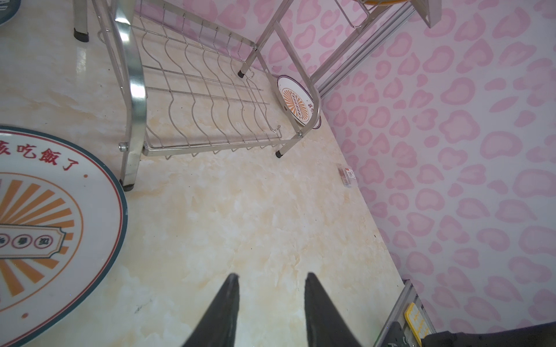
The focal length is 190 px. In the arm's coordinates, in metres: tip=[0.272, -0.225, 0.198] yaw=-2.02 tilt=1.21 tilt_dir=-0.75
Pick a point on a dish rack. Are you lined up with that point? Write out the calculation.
Dish rack: at (211, 110)
Where the gripper would land if lowered straight down: (159, 310)
Error right in the image ~ -0.004 m
Error up in the image ~ 0.313 m
Image right, in the arm's axes = (cos(yaw), sin(yaw)) = (cos(-2.02), sin(-2.02)) = (-0.434, -0.901)
Image up, in the arm's axes = (-sin(yaw), cos(yaw)) = (0.901, -0.434)
Move = error right * image right + error up * image up = -0.004 * (-0.434, -0.901) + 0.313 * (0.901, -0.434) = (0.284, -0.132) m
New position = tip + move = (0.272, -0.225) + (0.284, -0.132) = (0.556, -0.357) m
Distance to move = sqrt(0.284**2 + (-0.132)**2) = 0.313 m
Lined up (within 0.02 m)? 0.313 >= 0.02, so no
